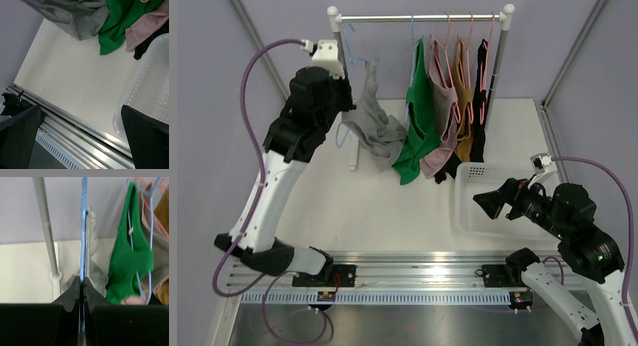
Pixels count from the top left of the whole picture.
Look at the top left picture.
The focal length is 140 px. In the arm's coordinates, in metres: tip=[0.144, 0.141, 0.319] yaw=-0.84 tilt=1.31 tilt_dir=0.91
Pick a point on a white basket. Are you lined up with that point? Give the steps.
White basket: pixel (135, 84)
Spot straight below the gripper: (143, 131)
Offset right in the image ~ 0.018 m (measured parallel to the ground, though from here the point appears left of the landing spot)
Offset up in the image ~ 0.099 m
Image right, in the arm's axes = (cos(yaw), sin(yaw)) = (cos(-0.84), sin(-0.84)) = (0.667, -0.745)
Image up, in the arm's axes = (-sin(yaw), cos(yaw)) = (0.745, 0.667)
Move = offset right * image right + offset up * image up = 0.018 * (0.667, -0.745) + 0.099 * (0.745, 0.667) = (0.086, 0.053) m
Target = tip + move = (0.144, 0.141) + (0.086, 0.053) = (0.230, 0.194) m
Distance to move = sqrt(0.086**2 + 0.053**2) = 0.101 m
Lined up (within 0.02 m)? 0.101 >= 0.02, so no
